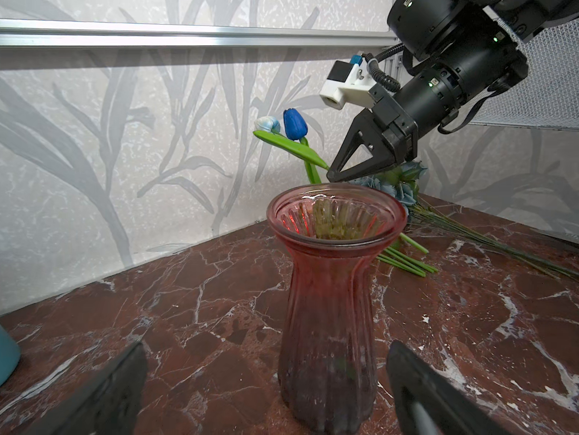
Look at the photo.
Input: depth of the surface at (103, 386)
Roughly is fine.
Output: 7 cm.
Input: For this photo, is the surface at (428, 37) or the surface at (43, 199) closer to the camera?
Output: The surface at (428, 37).
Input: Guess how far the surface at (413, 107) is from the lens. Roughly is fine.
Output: 27 cm.
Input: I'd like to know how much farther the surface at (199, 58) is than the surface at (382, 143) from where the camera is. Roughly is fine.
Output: 19 cm.
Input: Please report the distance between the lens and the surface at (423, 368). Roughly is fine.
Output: 8 cm.
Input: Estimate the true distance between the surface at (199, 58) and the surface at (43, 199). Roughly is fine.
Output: 38 cm.
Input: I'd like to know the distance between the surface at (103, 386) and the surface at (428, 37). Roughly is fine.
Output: 36 cm.
